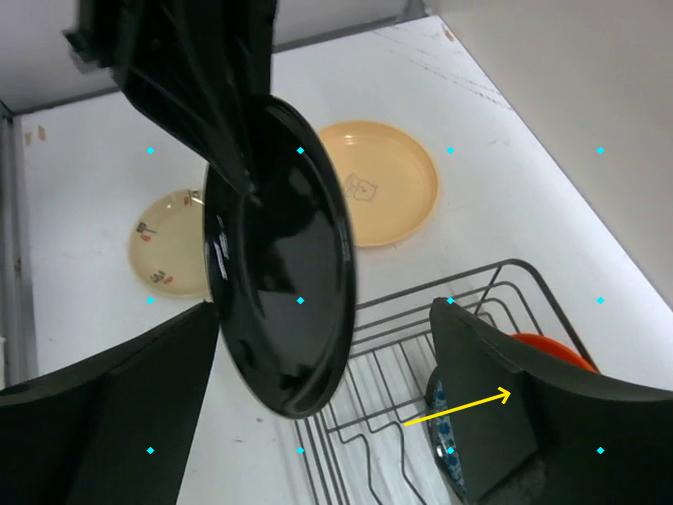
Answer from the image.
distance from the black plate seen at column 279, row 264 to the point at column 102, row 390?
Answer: 14.3 centimetres
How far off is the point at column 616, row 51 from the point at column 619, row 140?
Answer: 9.8 centimetres
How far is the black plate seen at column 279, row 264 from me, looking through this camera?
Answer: 21.9 centimetres
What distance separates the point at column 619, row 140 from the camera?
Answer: 48.3 centimetres
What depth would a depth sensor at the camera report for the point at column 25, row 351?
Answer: 45.1 centimetres
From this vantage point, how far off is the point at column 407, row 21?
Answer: 73.5 centimetres
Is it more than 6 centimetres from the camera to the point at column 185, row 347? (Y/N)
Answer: Y
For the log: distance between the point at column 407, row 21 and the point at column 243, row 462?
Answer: 73.5 centimetres
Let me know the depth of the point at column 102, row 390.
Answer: 7.8 centimetres
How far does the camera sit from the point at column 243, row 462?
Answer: 40.6 centimetres
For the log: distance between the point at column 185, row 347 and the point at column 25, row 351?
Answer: 45.4 centimetres
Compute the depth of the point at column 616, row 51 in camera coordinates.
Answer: 45.6 centimetres
